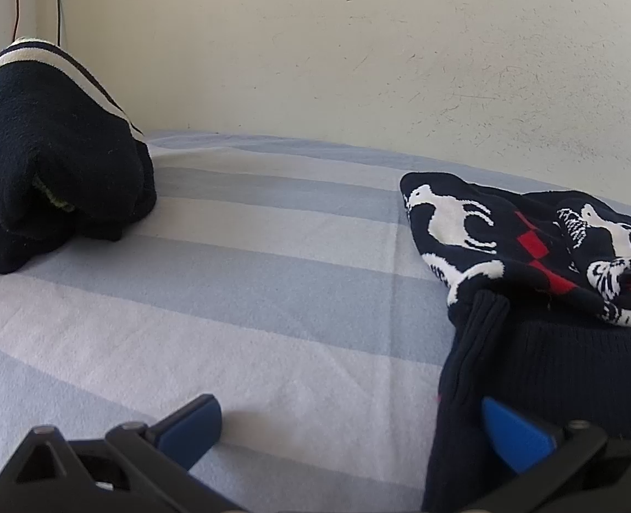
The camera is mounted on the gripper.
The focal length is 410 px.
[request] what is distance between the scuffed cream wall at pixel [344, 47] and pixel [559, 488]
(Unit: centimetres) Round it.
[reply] 42 centimetres
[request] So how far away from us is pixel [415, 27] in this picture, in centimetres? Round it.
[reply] 35 centimetres
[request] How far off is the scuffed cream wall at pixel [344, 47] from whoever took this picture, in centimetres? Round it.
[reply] 38 centimetres
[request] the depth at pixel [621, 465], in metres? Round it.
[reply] 0.06 metres
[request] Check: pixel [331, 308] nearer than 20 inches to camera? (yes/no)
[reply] yes
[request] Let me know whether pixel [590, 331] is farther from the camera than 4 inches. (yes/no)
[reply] yes
